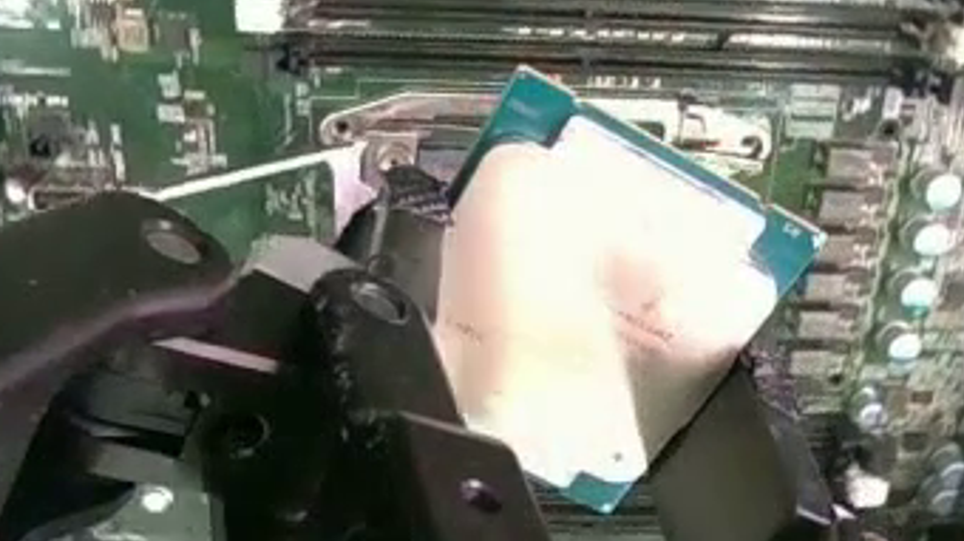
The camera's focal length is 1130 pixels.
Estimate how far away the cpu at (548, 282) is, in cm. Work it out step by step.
Physical span ≈ 4.2 cm
Edges: (446, 224), (720, 379)
Span in the image = sqrt((720 - 446)^2 + (379 - 224)^2) = 315 px
Depth = focal length * physical span / span in the image = 1130 * 4.2 / 315 = 15.1 cm
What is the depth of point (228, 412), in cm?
10.4
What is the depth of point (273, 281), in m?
0.117
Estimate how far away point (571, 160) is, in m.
0.133
